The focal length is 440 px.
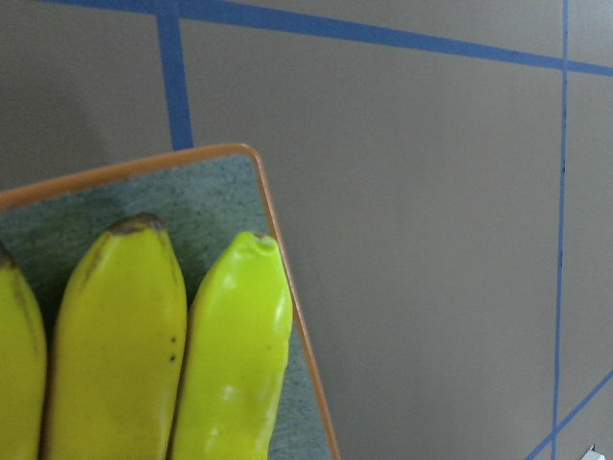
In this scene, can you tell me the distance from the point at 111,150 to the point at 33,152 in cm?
2.8

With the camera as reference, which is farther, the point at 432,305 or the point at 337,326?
the point at 432,305

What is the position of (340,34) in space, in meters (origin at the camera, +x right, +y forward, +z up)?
(0.019, 0.249, 0.111)

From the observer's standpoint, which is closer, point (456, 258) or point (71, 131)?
point (71, 131)

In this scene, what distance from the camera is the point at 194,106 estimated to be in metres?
0.200

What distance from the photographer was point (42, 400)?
113mm

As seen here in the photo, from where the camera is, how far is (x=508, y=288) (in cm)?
40.3

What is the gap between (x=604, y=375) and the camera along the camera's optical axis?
60.3 centimetres

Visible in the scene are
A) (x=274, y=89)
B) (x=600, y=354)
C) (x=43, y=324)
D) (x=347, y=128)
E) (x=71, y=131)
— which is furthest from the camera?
(x=600, y=354)

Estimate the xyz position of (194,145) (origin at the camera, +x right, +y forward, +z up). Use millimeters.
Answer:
(-51, 202, 39)

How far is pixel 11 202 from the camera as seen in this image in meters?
0.120

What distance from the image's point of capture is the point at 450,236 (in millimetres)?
338

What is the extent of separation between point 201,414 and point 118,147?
111 mm

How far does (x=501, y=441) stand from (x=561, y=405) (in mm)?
140

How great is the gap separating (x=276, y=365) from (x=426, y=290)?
0.211m

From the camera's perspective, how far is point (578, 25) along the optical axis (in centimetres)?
44.3

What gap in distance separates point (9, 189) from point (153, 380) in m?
0.092

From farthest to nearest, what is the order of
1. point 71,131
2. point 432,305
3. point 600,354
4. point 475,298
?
point 600,354 > point 475,298 > point 432,305 > point 71,131

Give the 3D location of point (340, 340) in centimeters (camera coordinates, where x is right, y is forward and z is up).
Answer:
(2.1, 27.4, -6.7)

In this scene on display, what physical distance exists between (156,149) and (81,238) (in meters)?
0.071

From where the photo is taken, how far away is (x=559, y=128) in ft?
1.439

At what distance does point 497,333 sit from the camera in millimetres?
400

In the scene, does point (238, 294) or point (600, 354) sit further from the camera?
point (600, 354)
